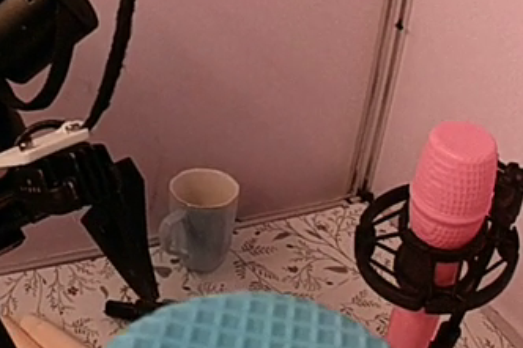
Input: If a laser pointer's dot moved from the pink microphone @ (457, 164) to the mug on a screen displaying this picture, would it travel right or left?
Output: left
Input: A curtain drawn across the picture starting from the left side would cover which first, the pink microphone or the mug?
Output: the mug
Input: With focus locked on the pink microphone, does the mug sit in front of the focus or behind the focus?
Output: behind the focus
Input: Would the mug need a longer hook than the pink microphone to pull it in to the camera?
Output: yes
